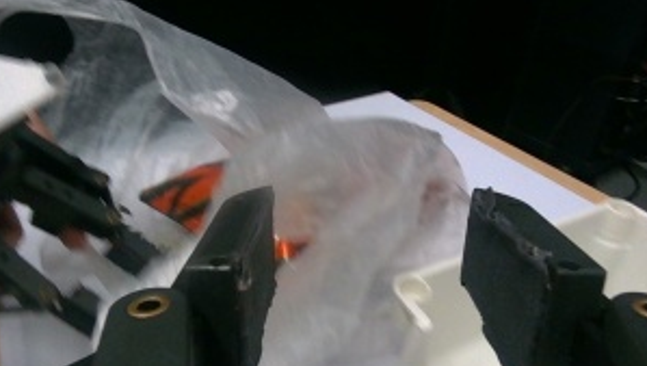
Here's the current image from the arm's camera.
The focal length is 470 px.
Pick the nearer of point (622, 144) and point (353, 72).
Looks like point (353, 72).
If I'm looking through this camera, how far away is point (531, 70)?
It's about 4.9 ft away.
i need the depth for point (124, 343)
About 0.2 ft.
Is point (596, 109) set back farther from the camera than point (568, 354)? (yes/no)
yes
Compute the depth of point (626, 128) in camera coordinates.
It's 5.3 ft away.
